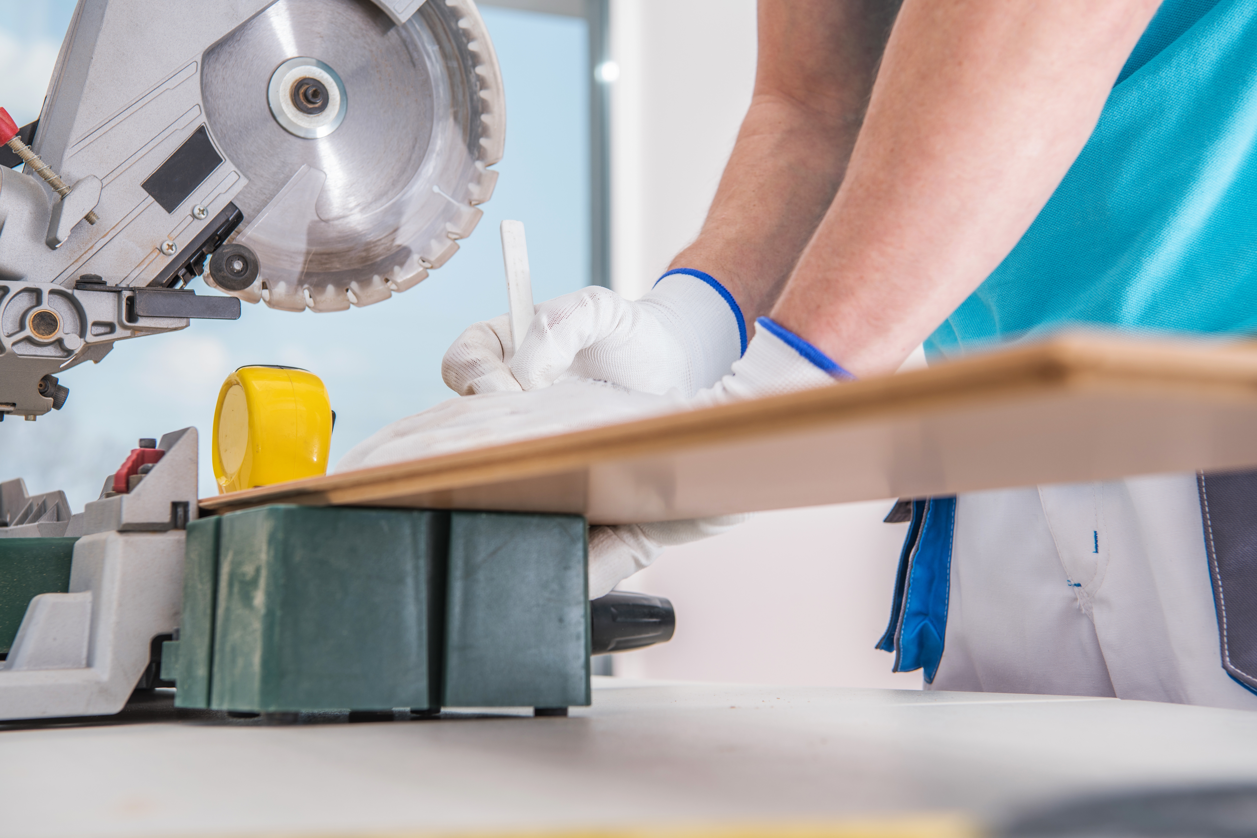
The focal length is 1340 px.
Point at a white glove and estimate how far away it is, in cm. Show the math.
Pixel: (603, 408)
Opposite edges: (336, 469), (849, 375)
Size in pixels = sqrt((849 - 336)**2 + (469 - 375)**2) = 522 px
True size ~ 22.2 cm
Depth = focal length * true size / size in pixels = 1340 * 22.2 / 522 = 57.0 cm
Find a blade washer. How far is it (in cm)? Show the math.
Pixel: (302, 99)
Opposite edges: (280, 64), (333, 130)
Size in pixels = sqrt((333 - 280)**2 + (130 - 64)**2) = 85 px
True size ~ 4.4 cm
Depth = focal length * true size / size in pixels = 1340 * 4.4 / 85 = 69.4 cm
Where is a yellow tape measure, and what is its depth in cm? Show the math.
Pixel: (270, 427)
Opposite edges: (219, 490), (317, 376)
Size in pixels = sqrt((317 - 219)**2 + (490 - 376)**2) = 150 px
True size ~ 7.3 cm
Depth = focal length * true size / size in pixels = 1340 * 7.3 / 150 = 65.2 cm
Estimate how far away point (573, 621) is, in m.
0.543
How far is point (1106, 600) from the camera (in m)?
0.728
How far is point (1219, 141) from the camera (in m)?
0.674
